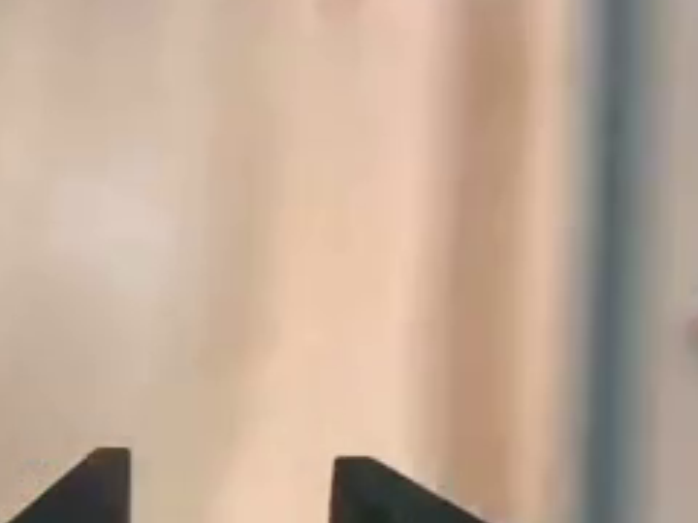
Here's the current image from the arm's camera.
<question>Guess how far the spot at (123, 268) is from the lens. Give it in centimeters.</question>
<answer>27.5</answer>
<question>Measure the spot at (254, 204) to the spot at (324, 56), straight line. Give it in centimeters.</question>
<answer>6.2</answer>
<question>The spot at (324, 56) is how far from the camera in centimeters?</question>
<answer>33.1</answer>
